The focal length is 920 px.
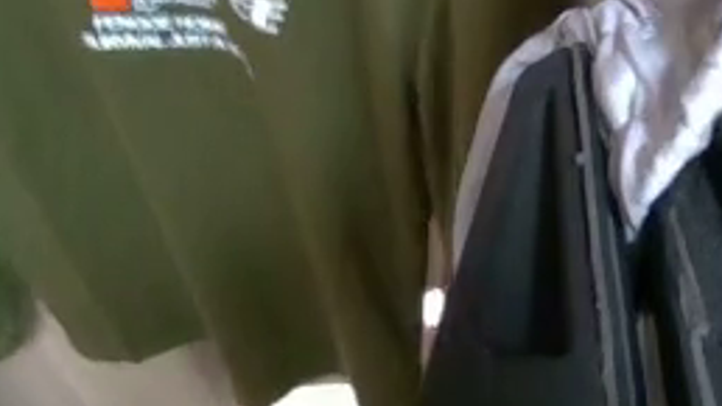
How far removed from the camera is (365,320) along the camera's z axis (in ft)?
1.97

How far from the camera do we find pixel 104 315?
69.6 cm

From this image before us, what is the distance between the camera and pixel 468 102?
0.42m

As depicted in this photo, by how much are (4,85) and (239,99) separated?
0.14 m

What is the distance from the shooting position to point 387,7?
405 millimetres

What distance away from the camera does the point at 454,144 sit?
0.45 m

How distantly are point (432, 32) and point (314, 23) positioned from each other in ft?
0.18

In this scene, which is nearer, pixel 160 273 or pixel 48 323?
pixel 160 273

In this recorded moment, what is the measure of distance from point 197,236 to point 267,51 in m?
0.15

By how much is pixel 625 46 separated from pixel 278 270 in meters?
0.49

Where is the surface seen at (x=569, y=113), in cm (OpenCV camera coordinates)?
(2.4, -1.0, 10.4)

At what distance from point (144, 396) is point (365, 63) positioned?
0.60m

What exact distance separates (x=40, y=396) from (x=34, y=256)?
256mm

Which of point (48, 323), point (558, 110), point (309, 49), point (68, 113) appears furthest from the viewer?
point (48, 323)

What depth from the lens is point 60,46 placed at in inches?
19.63

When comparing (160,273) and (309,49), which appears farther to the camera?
(160,273)

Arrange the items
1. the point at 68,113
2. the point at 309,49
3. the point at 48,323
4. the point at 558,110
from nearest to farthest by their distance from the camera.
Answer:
the point at 558,110 < the point at 309,49 < the point at 68,113 < the point at 48,323

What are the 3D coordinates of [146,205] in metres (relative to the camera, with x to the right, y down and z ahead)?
(-0.127, 0.000, 0.595)

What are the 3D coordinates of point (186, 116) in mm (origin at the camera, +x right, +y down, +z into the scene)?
(-90, -47, 508)

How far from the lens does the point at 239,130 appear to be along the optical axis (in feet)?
1.66

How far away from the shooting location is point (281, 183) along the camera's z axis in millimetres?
531

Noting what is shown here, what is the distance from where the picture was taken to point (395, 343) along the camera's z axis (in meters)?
0.62
